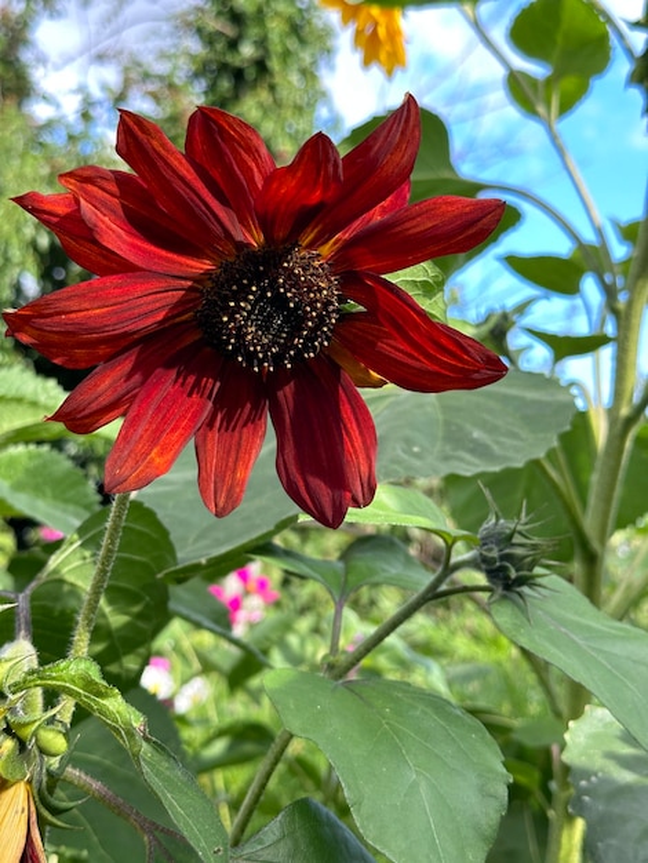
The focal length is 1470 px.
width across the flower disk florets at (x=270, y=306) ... 41 mm.
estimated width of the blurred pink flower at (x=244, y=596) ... 58 mm.
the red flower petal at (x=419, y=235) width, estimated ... 15 mm.
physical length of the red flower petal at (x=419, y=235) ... 48 mm.
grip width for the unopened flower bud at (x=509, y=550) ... 22 mm.
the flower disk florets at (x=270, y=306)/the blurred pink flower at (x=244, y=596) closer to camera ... The flower disk florets.
